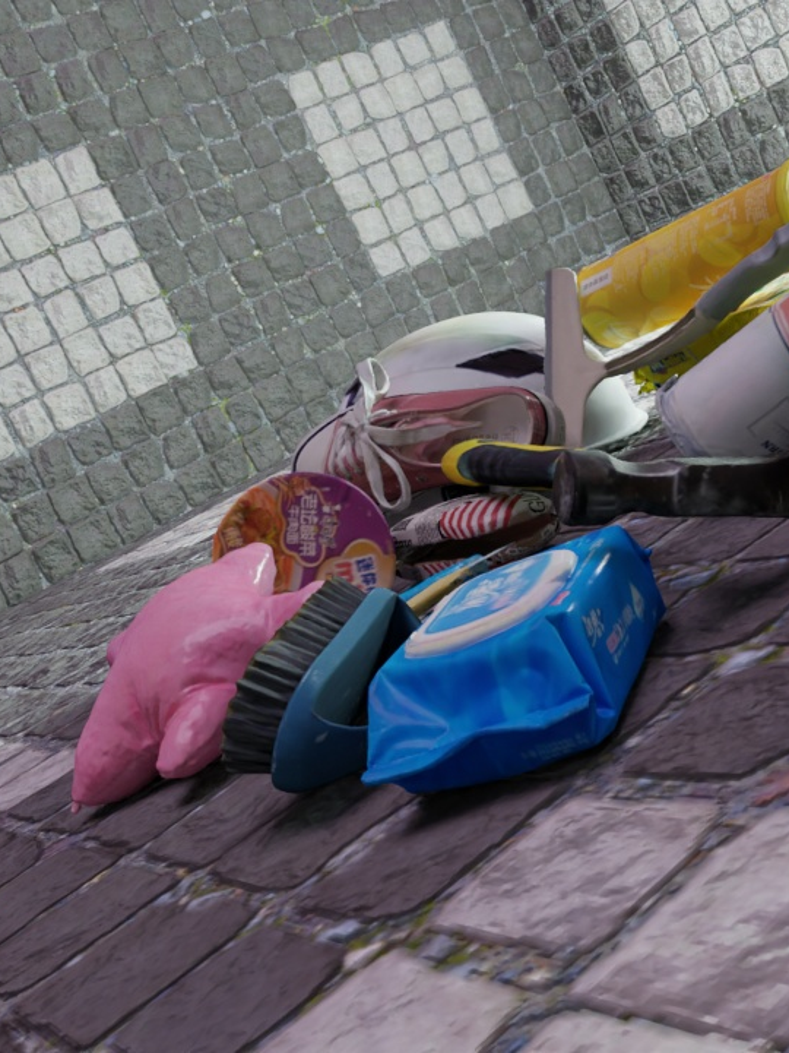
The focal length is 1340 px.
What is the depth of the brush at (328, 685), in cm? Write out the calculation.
Edge pixels: (353, 585), (277, 788)
Real size parallel to the image plane ≈ 9.3 cm
Size in the image = √((353 − 277)² + (788 − 585)²) = 217 px
Depth = focal length × real size ÷ size in the image = 1340 × 9.3 ÷ 217 = 57.4 cm
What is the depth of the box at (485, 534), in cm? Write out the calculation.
Edge pixels: (394, 551), (553, 505)
Real size parallel to the image plane ≈ 10.3 cm
Size in the image = √((553 − 394)² + (551 − 505)²) = 166 px
Depth = focal length × real size ÷ size in the image = 1340 × 10.3 ÷ 166 = 83.1 cm
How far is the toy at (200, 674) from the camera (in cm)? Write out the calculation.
Edge pixels: (255, 542), (99, 807)
Real size parallel to the image plane ≈ 16.7 cm
Size in the image = √((255 − 99)² + (807 − 542)²) = 308 px
Depth = focal length × real size ÷ size in the image = 1340 × 16.7 ÷ 308 = 72.7 cm
